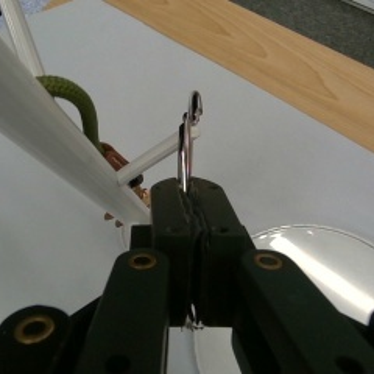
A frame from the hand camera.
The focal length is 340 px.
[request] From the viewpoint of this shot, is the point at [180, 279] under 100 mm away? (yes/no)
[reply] yes
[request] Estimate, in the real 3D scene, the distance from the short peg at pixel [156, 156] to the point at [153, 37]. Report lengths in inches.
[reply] 10.4 in
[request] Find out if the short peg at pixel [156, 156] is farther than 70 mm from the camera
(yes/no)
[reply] yes
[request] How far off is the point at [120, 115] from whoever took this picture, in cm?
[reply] 34.4 cm
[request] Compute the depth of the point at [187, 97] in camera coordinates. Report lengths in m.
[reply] 0.341 m
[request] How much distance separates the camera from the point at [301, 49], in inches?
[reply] 14.3 in
